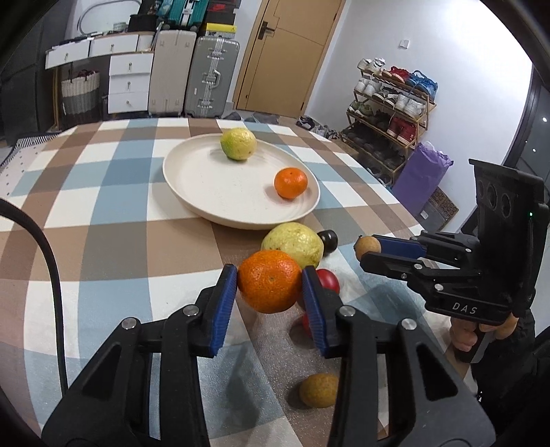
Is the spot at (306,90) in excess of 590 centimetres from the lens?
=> no
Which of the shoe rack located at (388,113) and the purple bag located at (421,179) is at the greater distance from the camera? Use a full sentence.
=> Measured from the camera, the farther of the shoe rack located at (388,113) and the purple bag located at (421,179) is the shoe rack.
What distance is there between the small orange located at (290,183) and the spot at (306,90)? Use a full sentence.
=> The real-world distance between the small orange located at (290,183) and the spot at (306,90) is approximately 273.7 centimetres.
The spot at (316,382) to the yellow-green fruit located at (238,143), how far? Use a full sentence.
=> In the real scene, the spot at (316,382) and the yellow-green fruit located at (238,143) are separated by 31.8 centimetres, point to point.
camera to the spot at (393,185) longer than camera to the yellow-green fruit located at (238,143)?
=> yes
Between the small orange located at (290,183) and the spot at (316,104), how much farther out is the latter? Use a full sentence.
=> Measured from the camera, the spot at (316,104) sits behind the small orange located at (290,183) by 225.3 centimetres.
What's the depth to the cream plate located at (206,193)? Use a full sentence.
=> The estimated depth of the cream plate located at (206,193) from the camera is 26.7 centimetres.
